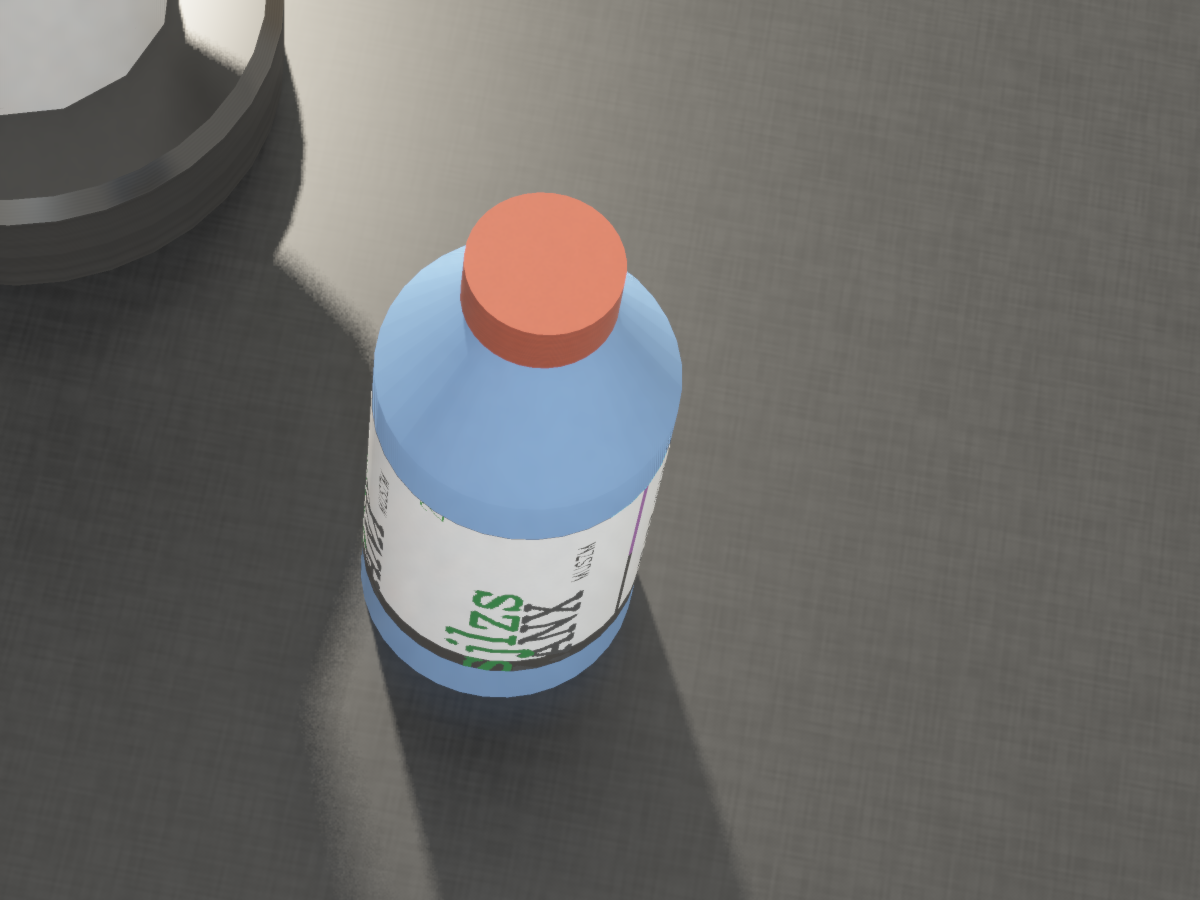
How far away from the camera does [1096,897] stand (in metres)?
0.69

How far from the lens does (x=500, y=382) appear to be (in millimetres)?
596

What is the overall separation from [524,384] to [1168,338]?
21.5 cm

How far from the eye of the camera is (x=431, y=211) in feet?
2.45

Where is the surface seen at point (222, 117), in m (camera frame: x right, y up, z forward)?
(-0.084, 0.074, 0.715)

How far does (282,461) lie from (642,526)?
0.10 meters

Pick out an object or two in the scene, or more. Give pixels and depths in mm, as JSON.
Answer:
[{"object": "bottle", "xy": [515, 450], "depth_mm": 603}]

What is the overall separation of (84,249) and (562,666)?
144mm

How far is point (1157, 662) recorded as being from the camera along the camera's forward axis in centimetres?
71.4

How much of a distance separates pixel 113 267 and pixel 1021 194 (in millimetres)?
216

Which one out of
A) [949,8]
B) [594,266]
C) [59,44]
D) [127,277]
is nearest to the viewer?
[594,266]

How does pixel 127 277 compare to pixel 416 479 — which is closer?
pixel 416 479

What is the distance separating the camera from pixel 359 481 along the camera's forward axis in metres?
0.71

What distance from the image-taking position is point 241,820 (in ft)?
2.22

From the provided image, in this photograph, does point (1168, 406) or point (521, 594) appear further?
point (1168, 406)

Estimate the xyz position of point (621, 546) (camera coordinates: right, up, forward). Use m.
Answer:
(0.004, -0.019, 0.646)

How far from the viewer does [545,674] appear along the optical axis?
68.8 centimetres

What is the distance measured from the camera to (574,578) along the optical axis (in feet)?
2.12
